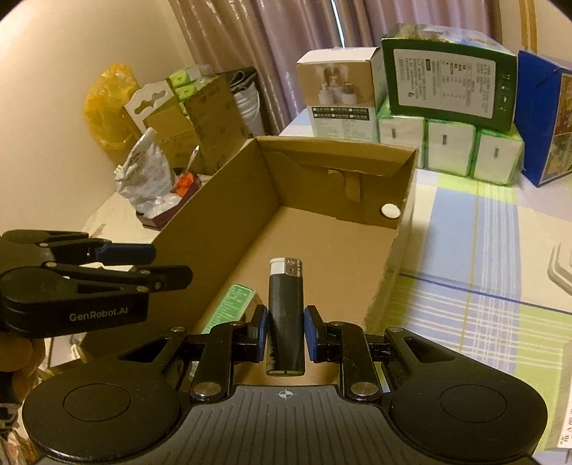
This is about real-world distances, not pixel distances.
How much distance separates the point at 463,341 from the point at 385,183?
20.0 centimetres

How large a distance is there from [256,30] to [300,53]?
0.944ft

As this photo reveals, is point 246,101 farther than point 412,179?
Yes

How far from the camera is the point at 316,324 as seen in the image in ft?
0.360

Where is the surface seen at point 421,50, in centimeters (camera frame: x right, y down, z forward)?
(18.6, -26.9, 25.5)

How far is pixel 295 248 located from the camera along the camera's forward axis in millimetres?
368

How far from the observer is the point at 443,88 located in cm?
28.3

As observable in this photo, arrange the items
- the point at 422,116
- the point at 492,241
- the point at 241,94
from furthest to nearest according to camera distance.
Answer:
1. the point at 241,94
2. the point at 422,116
3. the point at 492,241

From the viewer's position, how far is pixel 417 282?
29.1cm

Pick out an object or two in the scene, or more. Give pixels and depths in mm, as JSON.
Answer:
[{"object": "box", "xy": [222, 214], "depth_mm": 326}, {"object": "black lighter", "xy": [286, 315], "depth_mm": 144}, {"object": "green packet", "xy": [232, 304], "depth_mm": 265}]

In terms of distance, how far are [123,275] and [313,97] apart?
0.439 m

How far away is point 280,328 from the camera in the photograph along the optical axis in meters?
0.140

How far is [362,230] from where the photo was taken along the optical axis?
35.6cm

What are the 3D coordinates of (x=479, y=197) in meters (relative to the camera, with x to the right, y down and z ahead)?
(0.305, -0.078, 0.335)

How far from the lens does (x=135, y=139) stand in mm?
1183

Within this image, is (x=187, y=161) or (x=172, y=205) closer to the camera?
(x=172, y=205)

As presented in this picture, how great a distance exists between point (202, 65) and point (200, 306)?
132.3cm

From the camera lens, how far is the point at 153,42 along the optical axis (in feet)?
4.010
